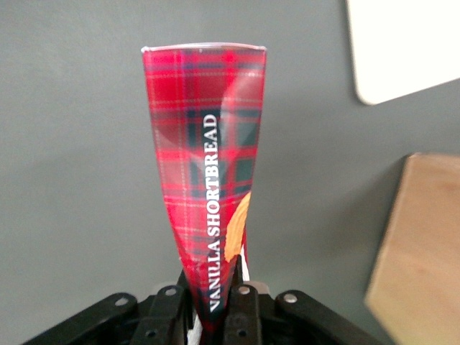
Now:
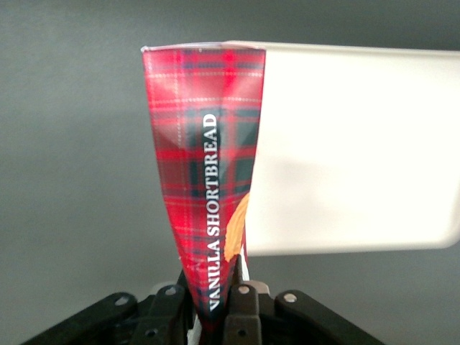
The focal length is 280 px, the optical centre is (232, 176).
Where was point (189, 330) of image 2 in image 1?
moved
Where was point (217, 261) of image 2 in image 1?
moved
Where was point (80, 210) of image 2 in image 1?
[265, 96]
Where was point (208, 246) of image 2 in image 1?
moved
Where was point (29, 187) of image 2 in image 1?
hidden
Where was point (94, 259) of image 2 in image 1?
[280, 134]
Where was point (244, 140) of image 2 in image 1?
moved
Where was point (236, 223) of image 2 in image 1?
moved
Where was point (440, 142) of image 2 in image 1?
out of view
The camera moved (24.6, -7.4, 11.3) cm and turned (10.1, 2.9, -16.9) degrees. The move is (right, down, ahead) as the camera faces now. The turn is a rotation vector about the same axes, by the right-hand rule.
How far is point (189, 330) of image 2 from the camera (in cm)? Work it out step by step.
Match in image 1: it moved, so can't triangulate
Estimated depth: about 12.4 cm
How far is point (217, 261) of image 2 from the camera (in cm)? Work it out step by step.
Match in image 1: it moved, so can't triangulate
Estimated depth: about 11.2 cm
